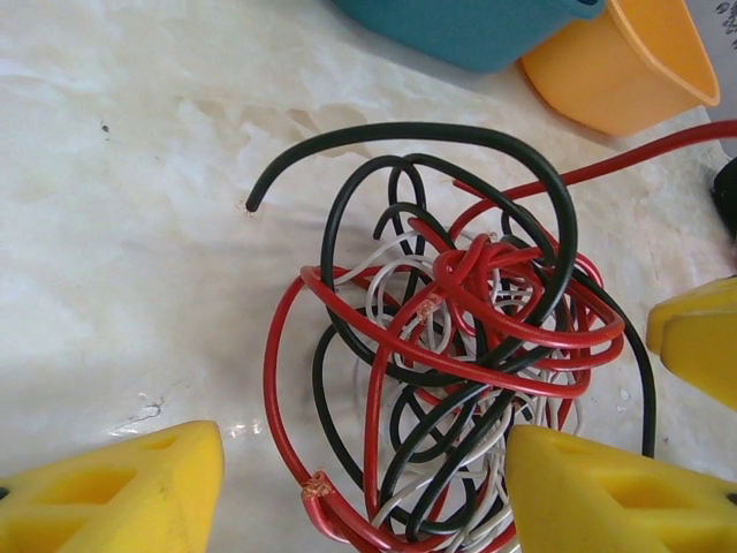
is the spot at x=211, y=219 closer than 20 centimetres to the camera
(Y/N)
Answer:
Y
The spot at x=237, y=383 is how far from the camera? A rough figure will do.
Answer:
13 centimetres
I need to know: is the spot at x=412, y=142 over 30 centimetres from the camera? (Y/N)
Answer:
N
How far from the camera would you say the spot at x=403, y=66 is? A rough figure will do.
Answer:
23 centimetres
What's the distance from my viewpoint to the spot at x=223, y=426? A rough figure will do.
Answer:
13 centimetres
